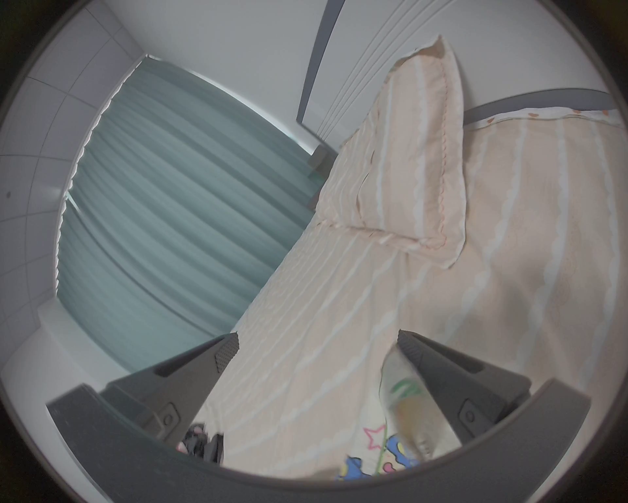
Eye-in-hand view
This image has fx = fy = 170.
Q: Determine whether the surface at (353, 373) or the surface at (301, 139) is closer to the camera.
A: the surface at (353, 373)
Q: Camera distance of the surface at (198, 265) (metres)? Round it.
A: ~1.21 meters
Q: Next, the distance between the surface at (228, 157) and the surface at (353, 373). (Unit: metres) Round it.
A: ~1.46 meters
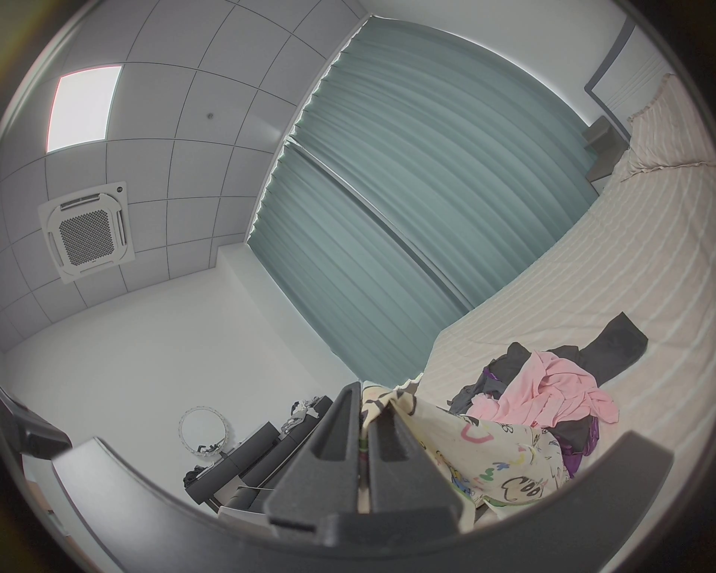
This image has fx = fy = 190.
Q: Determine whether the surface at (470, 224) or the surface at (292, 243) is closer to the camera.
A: the surface at (470, 224)
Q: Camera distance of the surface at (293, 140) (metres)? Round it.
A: ~1.76 meters
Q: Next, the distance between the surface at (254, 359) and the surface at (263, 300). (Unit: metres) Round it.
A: ~0.75 meters
